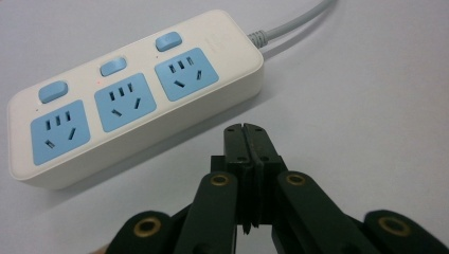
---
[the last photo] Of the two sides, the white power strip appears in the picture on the left.
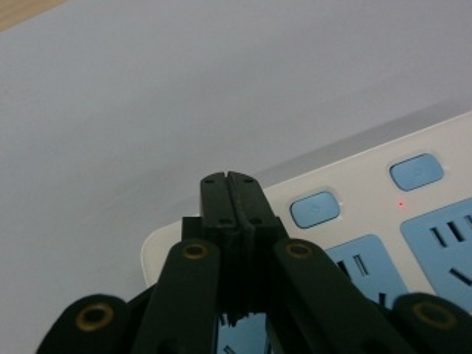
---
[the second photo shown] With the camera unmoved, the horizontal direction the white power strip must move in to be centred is left.
